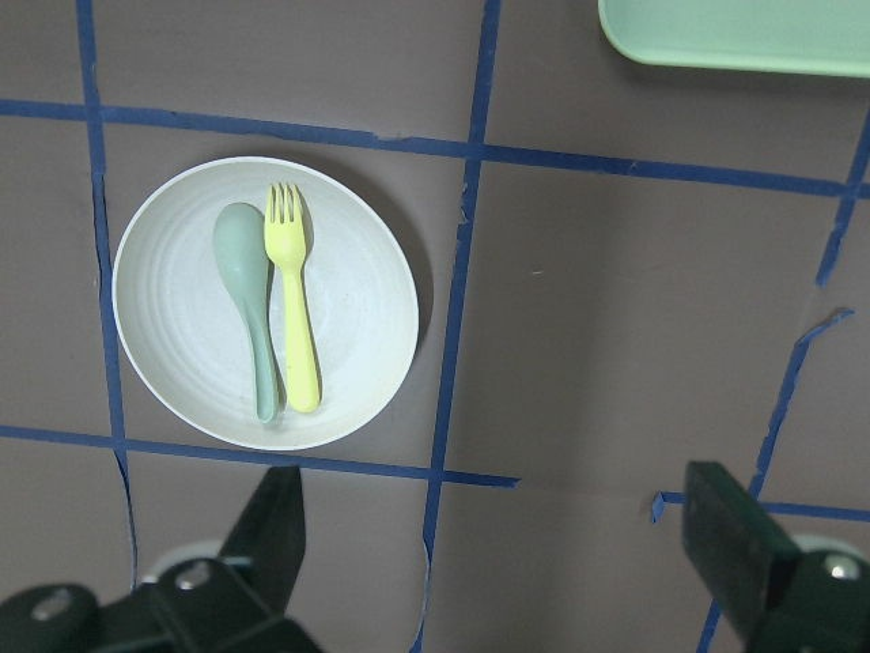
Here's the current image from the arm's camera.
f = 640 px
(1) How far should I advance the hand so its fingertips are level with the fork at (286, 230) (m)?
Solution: 0.26
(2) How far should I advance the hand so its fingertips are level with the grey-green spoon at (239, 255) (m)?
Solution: 0.26
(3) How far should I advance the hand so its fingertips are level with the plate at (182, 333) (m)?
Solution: 0.27
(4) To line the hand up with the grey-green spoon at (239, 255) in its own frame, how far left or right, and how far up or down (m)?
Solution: 0.15 left; 0.03 up
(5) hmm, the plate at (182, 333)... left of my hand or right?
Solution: left
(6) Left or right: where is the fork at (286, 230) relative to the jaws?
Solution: left
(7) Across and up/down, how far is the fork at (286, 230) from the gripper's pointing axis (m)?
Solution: 0.12 left; 0.05 up
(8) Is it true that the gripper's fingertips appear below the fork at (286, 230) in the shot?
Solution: yes
